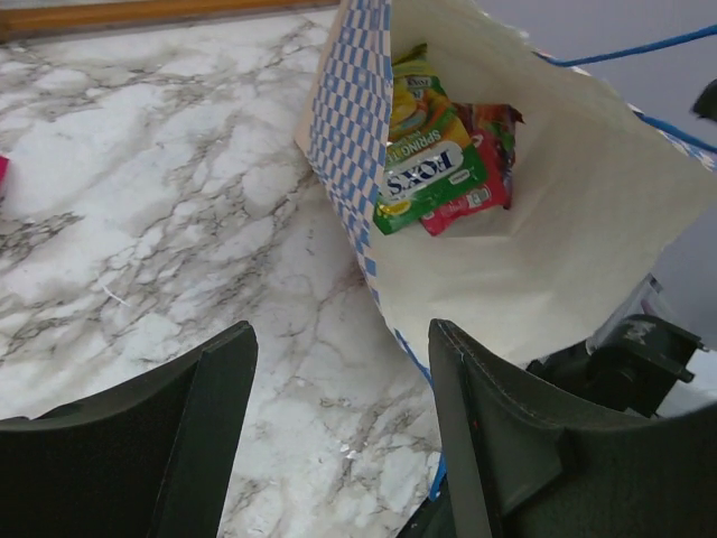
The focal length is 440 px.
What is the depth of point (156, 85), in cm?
44.7
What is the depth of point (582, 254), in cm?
41.6
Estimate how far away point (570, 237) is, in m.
0.430
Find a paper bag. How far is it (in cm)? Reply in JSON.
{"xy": [531, 275], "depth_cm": 46.1}
